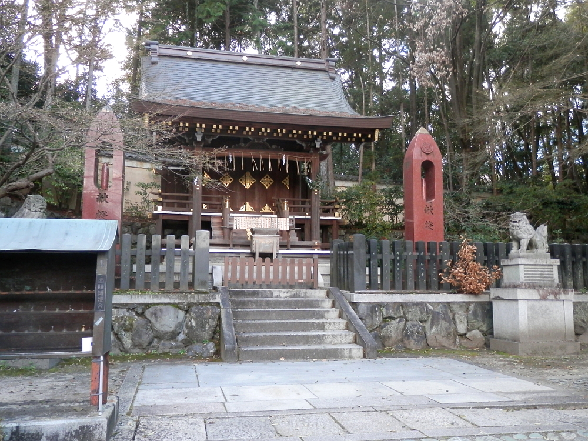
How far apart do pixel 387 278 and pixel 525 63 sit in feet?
55.5

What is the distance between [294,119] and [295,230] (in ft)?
12.5

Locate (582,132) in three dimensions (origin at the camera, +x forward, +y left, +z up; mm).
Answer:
(20766, -12437, 3791)

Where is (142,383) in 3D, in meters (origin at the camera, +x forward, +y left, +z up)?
(5.53, 1.74, -1.87)

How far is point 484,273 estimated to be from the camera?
28.7ft

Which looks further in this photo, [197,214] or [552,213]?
[552,213]

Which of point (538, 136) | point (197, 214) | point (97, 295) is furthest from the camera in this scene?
point (538, 136)

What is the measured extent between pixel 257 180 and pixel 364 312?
917cm

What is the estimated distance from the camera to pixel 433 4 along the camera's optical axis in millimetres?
19188

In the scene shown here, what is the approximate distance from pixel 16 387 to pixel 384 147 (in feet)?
81.0

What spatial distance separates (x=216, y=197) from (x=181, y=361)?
934 cm

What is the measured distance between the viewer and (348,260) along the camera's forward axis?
351 inches

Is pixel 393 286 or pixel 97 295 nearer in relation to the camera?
pixel 97 295

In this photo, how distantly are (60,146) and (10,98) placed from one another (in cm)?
197

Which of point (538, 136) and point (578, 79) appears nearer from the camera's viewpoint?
point (578, 79)

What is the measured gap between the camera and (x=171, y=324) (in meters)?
7.66

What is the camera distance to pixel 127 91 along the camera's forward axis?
10.5 meters

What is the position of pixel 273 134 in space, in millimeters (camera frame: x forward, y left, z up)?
(13992, 589, 2503)

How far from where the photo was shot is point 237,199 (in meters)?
16.3

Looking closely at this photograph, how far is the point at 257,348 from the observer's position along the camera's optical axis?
7.11 m

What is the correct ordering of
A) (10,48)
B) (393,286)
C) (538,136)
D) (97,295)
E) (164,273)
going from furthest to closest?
(538,136), (164,273), (393,286), (10,48), (97,295)

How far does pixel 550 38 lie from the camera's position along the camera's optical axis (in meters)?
17.3

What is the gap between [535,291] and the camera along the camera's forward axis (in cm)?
795
